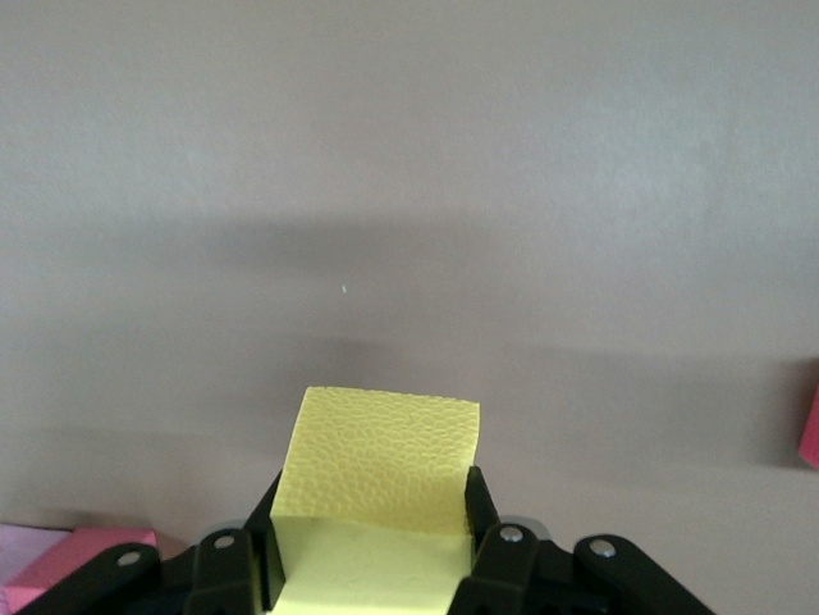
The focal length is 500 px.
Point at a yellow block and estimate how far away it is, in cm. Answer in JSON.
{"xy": [367, 511], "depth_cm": 12.2}
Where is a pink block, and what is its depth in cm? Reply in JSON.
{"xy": [86, 543], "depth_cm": 33.5}
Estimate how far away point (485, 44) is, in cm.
25.8
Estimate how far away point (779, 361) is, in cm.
27.0
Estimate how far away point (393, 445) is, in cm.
14.4
